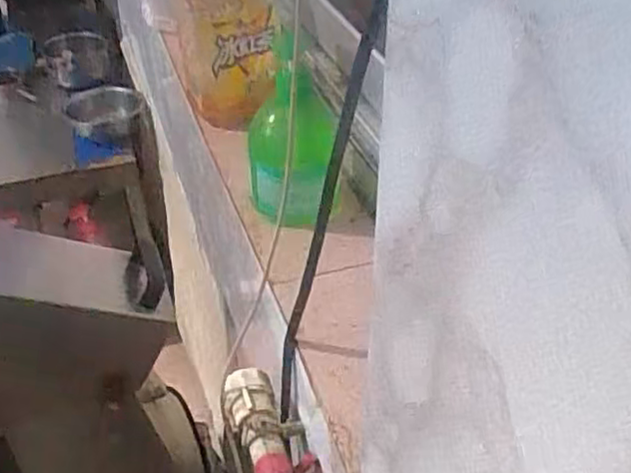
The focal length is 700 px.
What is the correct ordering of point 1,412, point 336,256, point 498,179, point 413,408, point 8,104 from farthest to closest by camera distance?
point 8,104 → point 1,412 → point 336,256 → point 413,408 → point 498,179

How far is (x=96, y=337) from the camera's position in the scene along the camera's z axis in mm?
824

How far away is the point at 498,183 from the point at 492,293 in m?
0.037

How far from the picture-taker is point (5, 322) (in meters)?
0.785

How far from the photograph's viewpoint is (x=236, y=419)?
545mm

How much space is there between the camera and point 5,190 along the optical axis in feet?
4.966

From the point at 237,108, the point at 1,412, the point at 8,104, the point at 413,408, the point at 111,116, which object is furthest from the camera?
the point at 8,104

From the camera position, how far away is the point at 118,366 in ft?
2.797

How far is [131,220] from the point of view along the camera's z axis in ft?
5.428

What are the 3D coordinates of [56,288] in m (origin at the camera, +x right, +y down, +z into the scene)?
(-0.297, 0.060, 0.790)

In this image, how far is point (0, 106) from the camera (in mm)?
1767

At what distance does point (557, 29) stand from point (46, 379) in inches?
29.65

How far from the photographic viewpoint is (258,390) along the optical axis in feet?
1.820

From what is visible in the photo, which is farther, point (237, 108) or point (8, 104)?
point (8, 104)

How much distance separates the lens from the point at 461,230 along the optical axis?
0.694 feet

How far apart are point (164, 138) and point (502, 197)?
145.3cm

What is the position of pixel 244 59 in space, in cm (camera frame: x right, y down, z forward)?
(-7.4, -18.2, 71.3)

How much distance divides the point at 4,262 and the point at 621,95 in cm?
66.9

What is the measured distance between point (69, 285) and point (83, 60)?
3.895 ft

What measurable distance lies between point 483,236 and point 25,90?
174.1 cm

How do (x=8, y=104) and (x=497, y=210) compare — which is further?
(x=8, y=104)

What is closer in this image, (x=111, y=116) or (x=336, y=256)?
(x=336, y=256)

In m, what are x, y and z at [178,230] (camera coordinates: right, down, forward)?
(-0.338, -0.016, 1.702)
